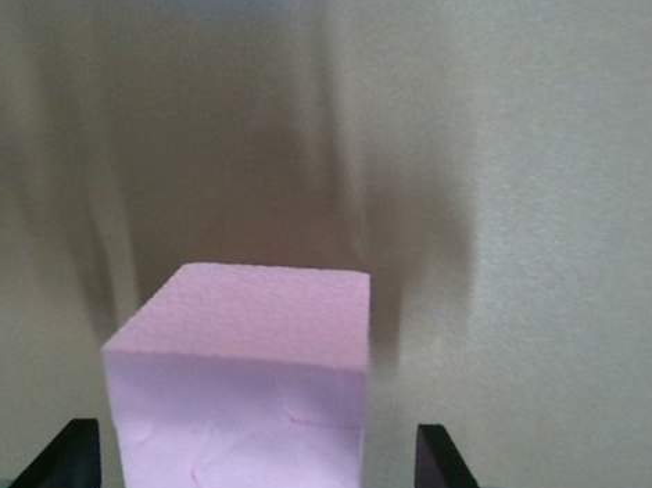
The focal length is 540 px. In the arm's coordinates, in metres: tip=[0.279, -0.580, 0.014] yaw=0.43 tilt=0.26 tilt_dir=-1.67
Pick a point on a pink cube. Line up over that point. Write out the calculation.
Pink cube: pixel (242, 430)
Where the gripper would land: (259, 451)
Offset right in the image: about 0.005 m (as if seen from straight overhead; perspective puts the point's pixel left of the landing spot)
Offset up in the image: about 0.035 m
Image right, in the arm's axes = (cos(yaw), sin(yaw)) = (cos(0.43), sin(0.43)) = (0.909, 0.417)
Image up, in the arm's axes = (-sin(yaw), cos(yaw)) = (-0.417, 0.909)
Move = offset right * image right + offset up * image up = 0.005 * (0.909, 0.417) + 0.035 * (-0.417, 0.909) = (-0.010, 0.034) m
Target = tip + move = (0.279, -0.580) + (-0.010, 0.034) = (0.269, -0.546) m
Length of the move = sqrt((-0.010)^2 + 0.034^2) = 0.035 m
Already lined up (within 0.02 m)? 0.035 >= 0.02, so no
